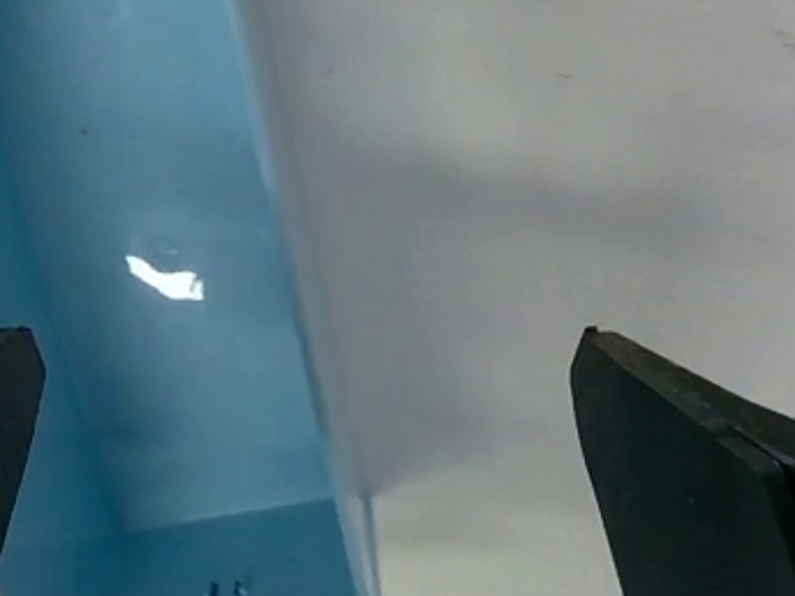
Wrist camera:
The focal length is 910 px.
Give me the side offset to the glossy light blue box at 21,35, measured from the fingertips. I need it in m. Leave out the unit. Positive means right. -0.070
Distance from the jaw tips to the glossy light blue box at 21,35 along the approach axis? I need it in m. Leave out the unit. 0.100
